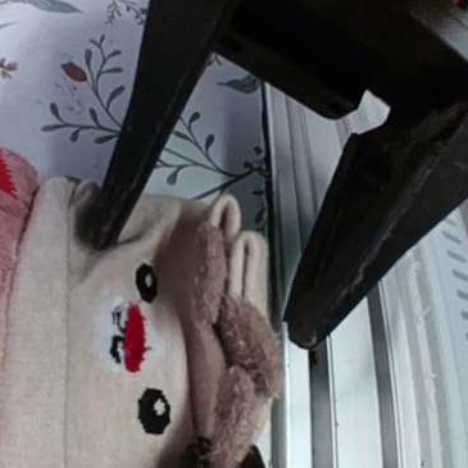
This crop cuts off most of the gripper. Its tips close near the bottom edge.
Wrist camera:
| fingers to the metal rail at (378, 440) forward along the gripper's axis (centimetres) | 2.4 |
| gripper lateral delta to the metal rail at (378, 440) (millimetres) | right by 51 |
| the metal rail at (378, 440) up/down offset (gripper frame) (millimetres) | down by 26 |
